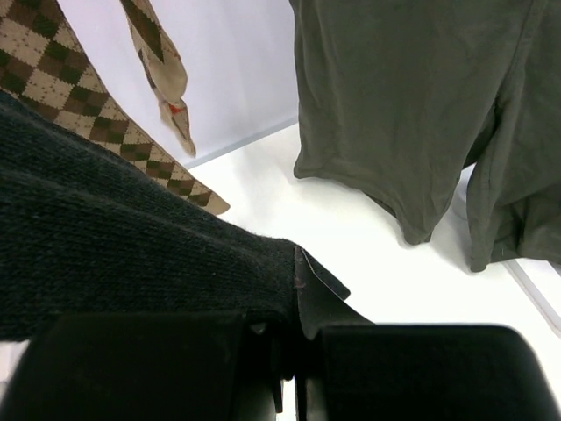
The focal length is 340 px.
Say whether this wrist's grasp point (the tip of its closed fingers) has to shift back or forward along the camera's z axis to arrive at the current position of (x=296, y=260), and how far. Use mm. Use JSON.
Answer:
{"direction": "back", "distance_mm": 24}

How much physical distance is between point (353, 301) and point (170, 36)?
42.4cm

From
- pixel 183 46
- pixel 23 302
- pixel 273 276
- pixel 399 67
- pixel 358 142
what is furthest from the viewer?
pixel 183 46

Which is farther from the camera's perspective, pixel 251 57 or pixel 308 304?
pixel 251 57

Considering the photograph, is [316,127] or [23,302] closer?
[23,302]

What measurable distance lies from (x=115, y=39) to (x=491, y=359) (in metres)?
0.528

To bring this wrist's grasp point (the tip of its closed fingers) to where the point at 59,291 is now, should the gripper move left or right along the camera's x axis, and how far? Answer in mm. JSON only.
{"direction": "left", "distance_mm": 48}

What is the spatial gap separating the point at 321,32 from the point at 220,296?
0.288 meters

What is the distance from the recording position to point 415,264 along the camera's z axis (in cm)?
42.3

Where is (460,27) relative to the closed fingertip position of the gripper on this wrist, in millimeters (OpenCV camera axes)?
(123, -149, 90)

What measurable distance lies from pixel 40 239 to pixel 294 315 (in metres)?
0.056

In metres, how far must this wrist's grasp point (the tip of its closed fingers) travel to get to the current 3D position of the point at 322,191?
0.372

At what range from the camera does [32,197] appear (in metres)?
0.069

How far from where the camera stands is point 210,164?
596 millimetres

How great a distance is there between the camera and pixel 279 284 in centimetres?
10.0

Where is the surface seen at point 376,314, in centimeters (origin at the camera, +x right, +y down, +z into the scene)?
(10.7, 12.0, 39.8)

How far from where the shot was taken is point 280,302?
88 mm

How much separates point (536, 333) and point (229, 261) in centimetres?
39.7

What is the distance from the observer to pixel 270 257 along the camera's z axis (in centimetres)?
11.9

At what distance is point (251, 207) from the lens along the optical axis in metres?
0.523

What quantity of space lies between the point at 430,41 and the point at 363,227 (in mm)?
256

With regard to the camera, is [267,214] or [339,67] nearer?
[339,67]

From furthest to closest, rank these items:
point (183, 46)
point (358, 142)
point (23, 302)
point (183, 46), point (358, 142), point (23, 302)

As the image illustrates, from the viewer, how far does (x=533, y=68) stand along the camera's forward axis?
0.805 ft

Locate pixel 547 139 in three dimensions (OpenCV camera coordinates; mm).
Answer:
(220, -60, 284)

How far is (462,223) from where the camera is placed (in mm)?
442

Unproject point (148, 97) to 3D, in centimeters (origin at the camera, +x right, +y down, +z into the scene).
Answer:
(-20.6, -17.1, 51.3)
